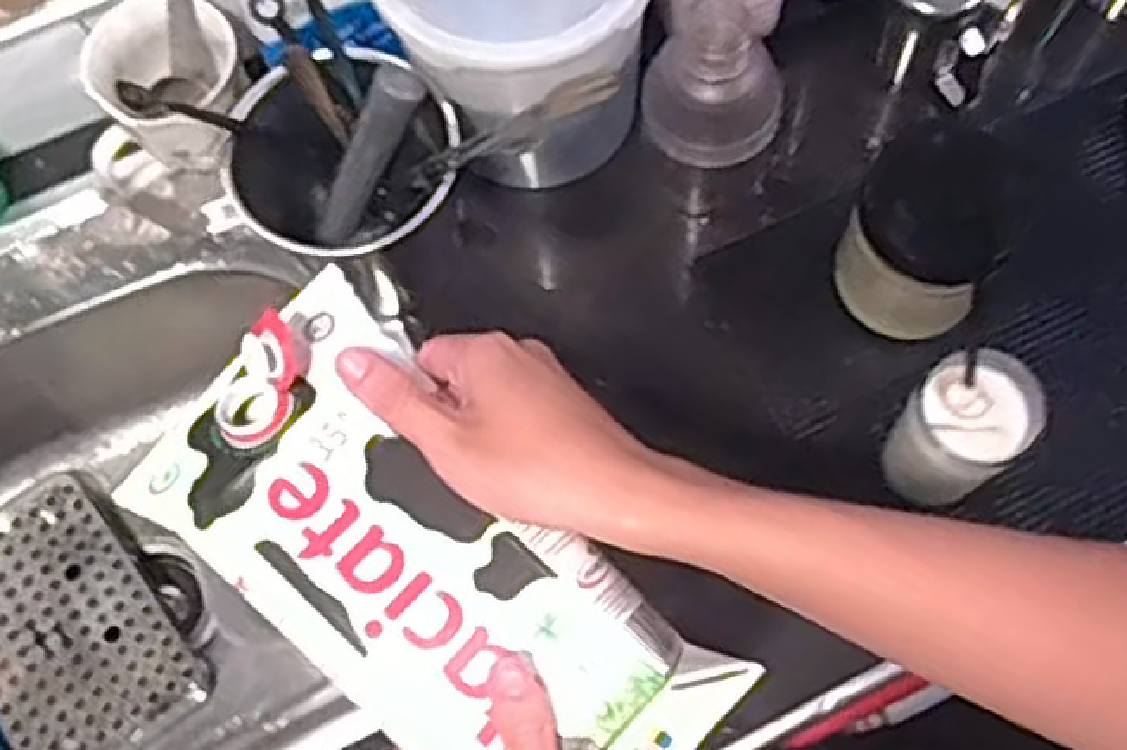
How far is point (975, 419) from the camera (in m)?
0.661
